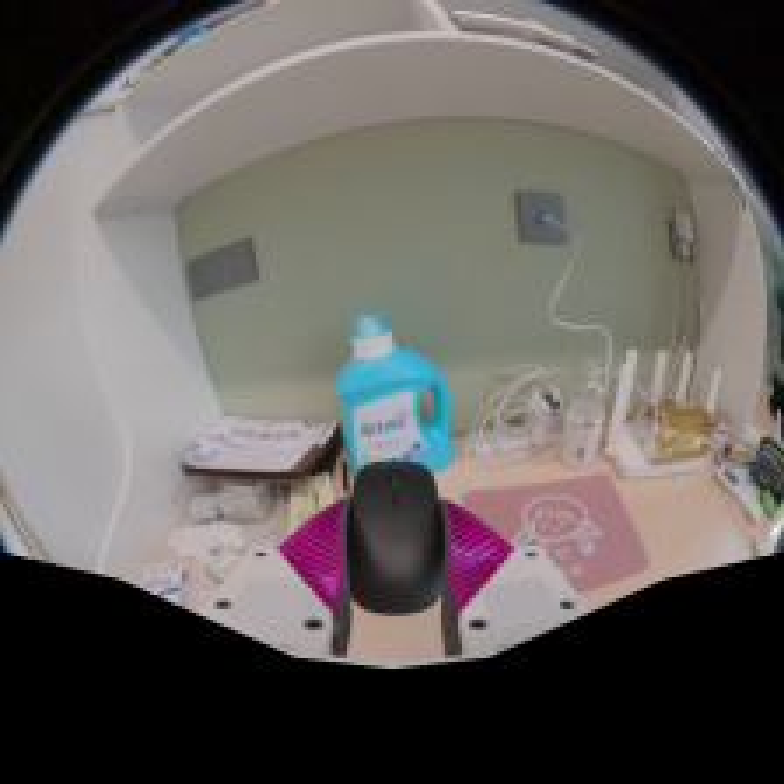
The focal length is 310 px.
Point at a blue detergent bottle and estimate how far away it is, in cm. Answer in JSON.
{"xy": [383, 386], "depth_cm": 42.8}
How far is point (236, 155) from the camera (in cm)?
34.9
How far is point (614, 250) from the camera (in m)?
0.404
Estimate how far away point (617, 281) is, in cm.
42.9
